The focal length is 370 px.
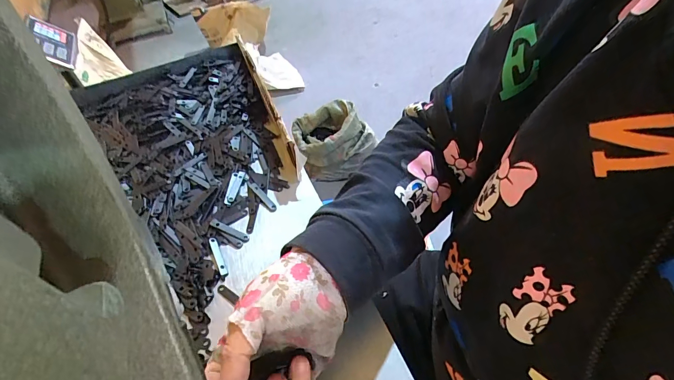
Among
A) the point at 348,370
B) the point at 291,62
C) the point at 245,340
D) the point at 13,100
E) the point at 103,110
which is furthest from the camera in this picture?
the point at 291,62

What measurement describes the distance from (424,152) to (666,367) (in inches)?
8.51

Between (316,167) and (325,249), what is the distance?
1.243 meters

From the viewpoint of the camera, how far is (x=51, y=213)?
13.2 centimetres

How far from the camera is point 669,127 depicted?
17.2 cm

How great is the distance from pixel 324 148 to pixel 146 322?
1254mm

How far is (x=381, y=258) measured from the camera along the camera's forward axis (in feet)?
0.968

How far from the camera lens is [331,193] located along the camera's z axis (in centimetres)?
163.0

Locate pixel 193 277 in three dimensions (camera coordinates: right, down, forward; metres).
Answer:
(-0.147, 0.089, 0.376)

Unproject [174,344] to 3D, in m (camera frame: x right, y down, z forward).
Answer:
(-0.067, 0.064, 0.152)

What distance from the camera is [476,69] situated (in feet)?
0.989

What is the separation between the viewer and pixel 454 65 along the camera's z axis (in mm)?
2220

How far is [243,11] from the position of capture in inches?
79.90

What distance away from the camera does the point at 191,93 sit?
1.907 ft

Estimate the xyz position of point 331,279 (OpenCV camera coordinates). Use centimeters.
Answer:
(-0.4, 6.6, 27.0)

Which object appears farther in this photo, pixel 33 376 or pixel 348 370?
pixel 348 370

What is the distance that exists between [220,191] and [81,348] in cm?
37.3

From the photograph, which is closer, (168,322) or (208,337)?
(168,322)

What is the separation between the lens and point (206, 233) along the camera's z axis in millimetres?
411

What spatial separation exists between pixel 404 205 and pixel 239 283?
0.611ft

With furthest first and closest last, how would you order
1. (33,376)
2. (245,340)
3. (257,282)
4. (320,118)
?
(320,118), (257,282), (245,340), (33,376)

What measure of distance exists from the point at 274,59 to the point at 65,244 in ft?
6.908
